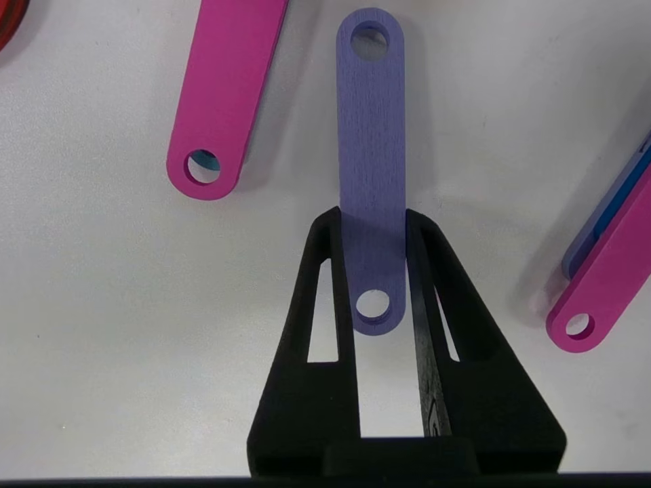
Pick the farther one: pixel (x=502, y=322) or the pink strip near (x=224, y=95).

It would be pixel (x=502, y=322).

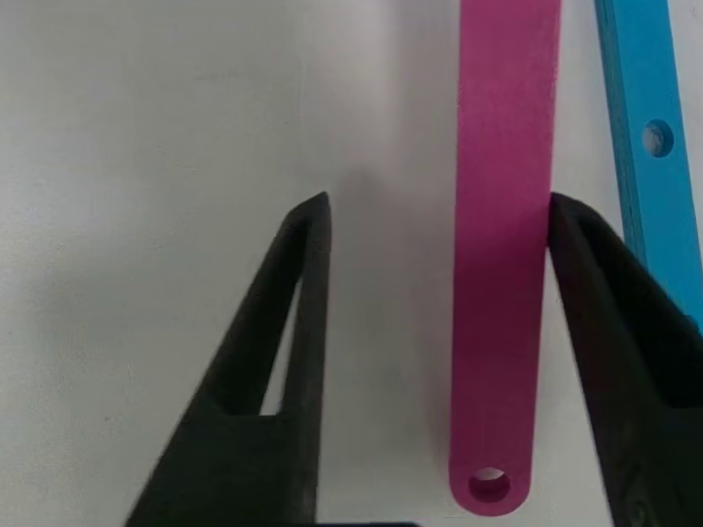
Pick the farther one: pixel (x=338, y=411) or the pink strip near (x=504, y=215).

It would be pixel (x=338, y=411).

